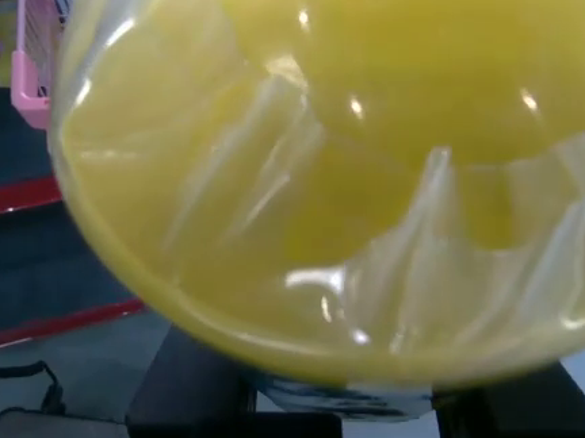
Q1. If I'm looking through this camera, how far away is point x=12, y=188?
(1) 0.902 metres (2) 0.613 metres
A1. (2) 0.613 metres

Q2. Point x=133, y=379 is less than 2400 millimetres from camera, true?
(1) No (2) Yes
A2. (2) Yes

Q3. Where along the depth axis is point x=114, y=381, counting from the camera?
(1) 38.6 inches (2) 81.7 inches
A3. (1) 38.6 inches

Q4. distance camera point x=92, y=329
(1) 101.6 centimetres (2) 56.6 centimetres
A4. (1) 101.6 centimetres

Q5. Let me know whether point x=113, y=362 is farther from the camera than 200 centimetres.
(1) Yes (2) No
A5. (2) No

